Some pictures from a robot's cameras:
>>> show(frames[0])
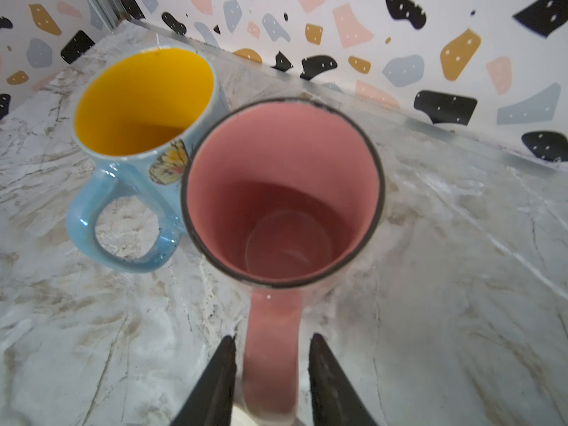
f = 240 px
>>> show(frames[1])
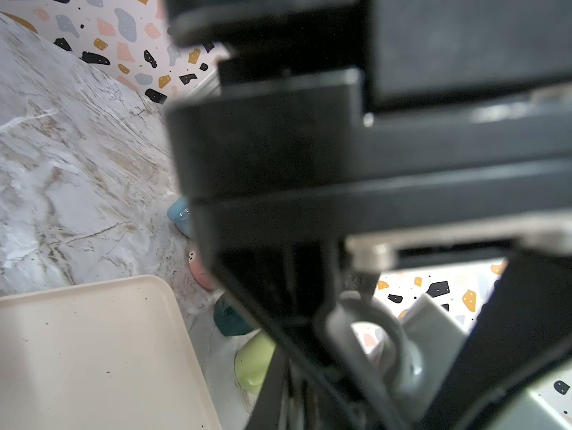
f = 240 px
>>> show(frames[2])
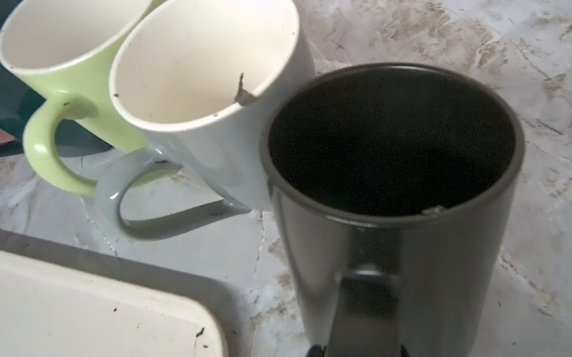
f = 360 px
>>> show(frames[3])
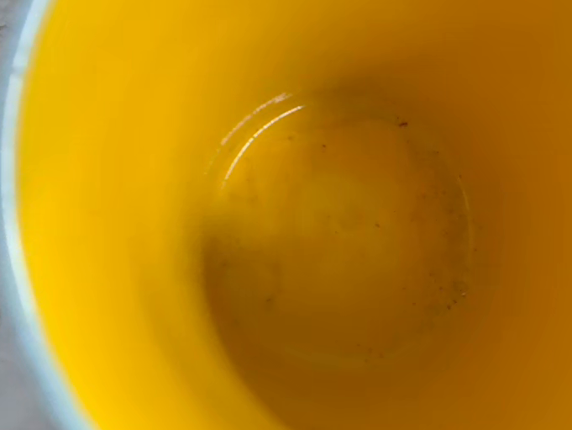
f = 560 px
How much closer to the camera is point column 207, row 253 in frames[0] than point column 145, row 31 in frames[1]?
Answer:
17.4 inches.
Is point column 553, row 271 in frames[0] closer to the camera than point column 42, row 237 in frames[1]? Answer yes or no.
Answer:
Yes.
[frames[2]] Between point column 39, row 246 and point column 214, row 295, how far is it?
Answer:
5.3 inches.
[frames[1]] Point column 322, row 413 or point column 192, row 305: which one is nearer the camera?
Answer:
Point column 322, row 413.
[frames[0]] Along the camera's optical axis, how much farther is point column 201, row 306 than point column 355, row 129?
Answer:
3.4 inches.
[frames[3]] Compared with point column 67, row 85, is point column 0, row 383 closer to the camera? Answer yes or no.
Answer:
No.
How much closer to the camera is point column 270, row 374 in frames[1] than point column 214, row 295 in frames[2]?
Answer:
5.6 inches.
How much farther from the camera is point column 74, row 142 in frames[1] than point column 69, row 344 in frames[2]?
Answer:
4.9 inches.
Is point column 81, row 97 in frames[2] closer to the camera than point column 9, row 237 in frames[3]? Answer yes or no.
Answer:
No.
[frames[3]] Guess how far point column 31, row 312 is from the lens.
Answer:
2.4 inches.
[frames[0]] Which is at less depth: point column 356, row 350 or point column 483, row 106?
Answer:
Point column 356, row 350.
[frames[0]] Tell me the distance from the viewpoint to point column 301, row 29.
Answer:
10.9 inches.
